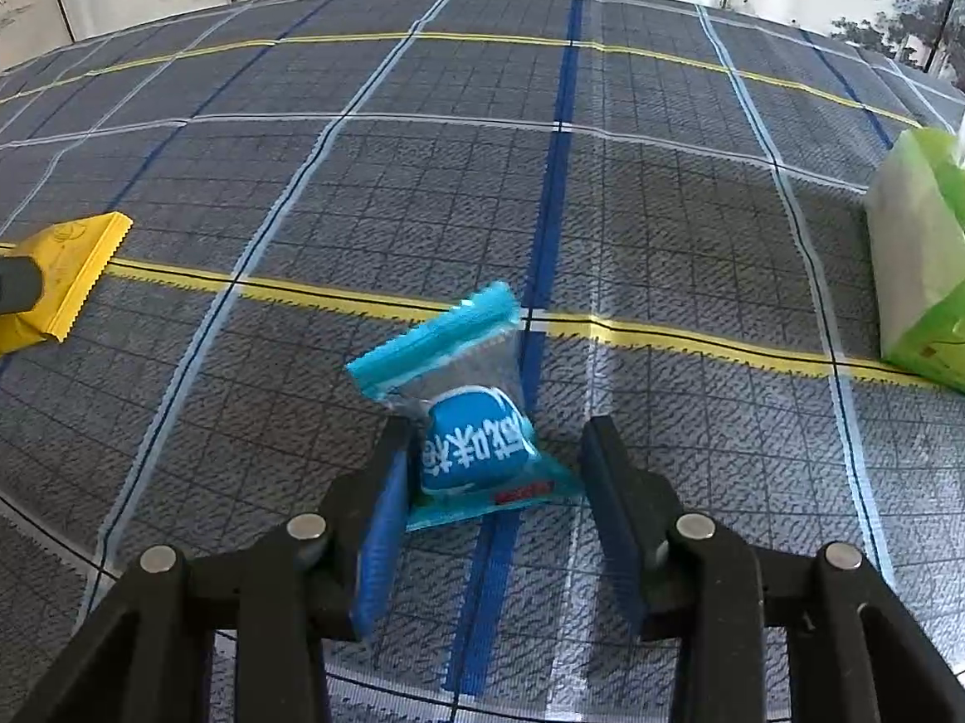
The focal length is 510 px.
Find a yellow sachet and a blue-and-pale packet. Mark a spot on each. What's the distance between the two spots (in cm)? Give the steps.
Yellow sachet: at (74, 250), depth ≈ 15.8 cm
Blue-and-pale packet: at (452, 371), depth ≈ 11.5 cm
Difference in the image plane ≈ 16.9 cm
Depth difference = 15.8 − 11.5 = 4.3 cm
Distance = √(difference in the image plane² + depth difference²) = √(16.9² + 4.3²) = 17.4 cm
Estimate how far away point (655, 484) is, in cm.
8.7
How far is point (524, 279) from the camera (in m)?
0.16
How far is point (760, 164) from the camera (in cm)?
20.8
